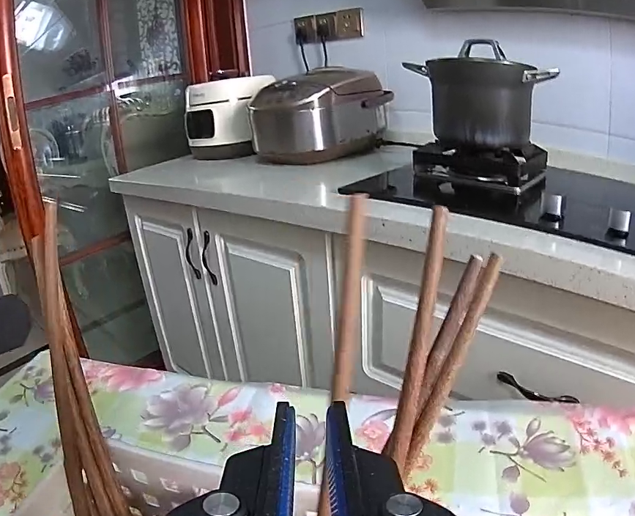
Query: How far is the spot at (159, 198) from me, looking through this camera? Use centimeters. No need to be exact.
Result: ~103 cm.
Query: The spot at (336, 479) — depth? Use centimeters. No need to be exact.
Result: ~9 cm.
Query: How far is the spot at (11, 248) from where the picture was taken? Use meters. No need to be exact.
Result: ~2.08 m.
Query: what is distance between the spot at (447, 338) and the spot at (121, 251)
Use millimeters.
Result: ~1504 mm.
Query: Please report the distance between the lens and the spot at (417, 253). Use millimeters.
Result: ~633 mm.
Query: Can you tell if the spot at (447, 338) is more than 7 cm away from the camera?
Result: Yes.
